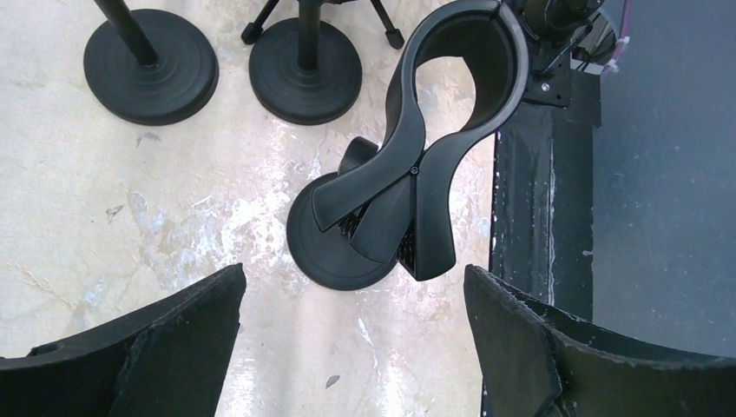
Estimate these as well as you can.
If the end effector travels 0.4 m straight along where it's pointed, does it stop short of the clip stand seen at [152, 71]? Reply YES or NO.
NO
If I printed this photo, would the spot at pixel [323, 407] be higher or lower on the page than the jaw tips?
lower
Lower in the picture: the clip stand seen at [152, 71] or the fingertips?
the fingertips
